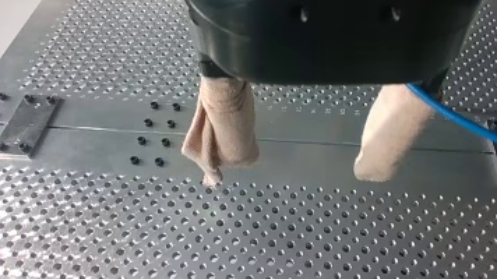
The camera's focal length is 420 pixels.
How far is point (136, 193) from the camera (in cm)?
49.7
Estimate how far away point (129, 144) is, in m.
0.540
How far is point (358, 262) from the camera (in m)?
0.448
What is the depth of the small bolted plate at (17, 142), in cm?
57.8
